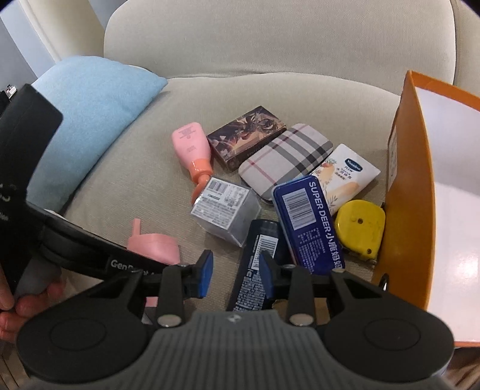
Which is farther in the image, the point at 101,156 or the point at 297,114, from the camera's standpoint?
the point at 101,156

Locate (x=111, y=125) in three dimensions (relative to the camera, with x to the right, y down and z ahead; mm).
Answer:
(-222, -122, 327)

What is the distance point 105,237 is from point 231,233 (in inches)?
6.60

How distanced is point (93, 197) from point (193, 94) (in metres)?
0.226

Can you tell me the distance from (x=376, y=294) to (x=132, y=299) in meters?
0.086

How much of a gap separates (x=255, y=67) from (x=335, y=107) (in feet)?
0.784

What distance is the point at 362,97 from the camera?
0.244 metres

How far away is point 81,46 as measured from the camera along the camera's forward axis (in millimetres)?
796

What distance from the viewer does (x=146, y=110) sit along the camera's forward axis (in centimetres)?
35.4

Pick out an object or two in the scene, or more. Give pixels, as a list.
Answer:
- dark navy barcoded box (255, 264)

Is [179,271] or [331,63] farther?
[331,63]

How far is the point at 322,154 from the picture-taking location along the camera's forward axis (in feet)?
0.686

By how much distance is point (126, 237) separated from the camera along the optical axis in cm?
21.8

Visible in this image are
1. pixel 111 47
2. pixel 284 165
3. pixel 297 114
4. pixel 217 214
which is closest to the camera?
pixel 217 214

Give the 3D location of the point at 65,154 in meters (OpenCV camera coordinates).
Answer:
(-0.294, -0.073, 0.287)

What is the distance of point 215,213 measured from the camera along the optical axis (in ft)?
0.538

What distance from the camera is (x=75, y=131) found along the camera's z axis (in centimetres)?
29.3

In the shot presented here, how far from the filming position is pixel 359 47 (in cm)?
29.0
